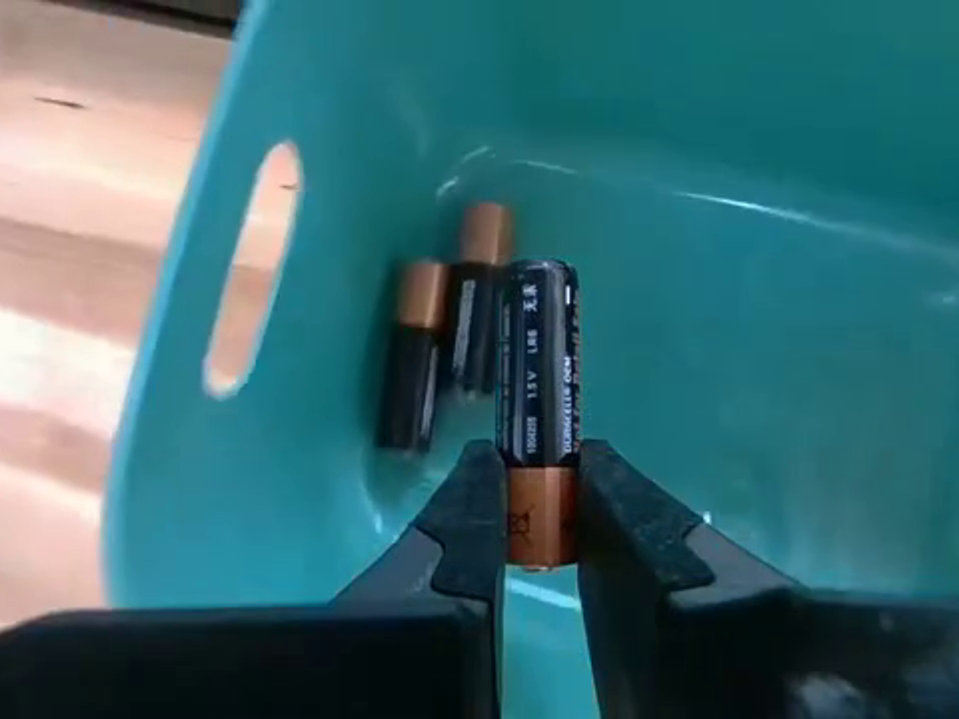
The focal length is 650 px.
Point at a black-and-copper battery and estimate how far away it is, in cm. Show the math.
Position in the image: (536, 428)
Edges: (538, 260), (538, 568)
Size in the image = 568 - 260 = 308 px
Actual size ~ 4.9 cm
Depth = focal length * actual size / size in the image = 650 * 4.9 / 308 = 10.3 cm
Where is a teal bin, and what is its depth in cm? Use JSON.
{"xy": [804, 170], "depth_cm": 16.0}
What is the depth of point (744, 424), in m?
0.163
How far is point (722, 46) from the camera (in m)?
0.133
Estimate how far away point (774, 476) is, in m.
0.160
